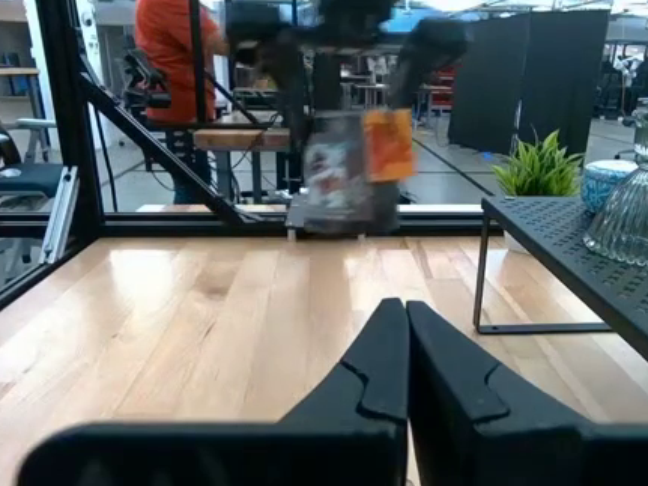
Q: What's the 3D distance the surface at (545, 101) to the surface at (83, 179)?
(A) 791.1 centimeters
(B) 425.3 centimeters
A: B
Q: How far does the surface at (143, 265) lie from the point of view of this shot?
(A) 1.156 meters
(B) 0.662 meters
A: B
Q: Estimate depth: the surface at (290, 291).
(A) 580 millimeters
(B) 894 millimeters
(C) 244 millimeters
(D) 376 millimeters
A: A
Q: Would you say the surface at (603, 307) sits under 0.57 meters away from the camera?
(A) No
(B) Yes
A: B
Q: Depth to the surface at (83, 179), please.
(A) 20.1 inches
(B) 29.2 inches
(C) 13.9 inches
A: B
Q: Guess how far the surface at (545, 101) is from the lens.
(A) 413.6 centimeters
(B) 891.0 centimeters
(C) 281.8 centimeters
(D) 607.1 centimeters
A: A
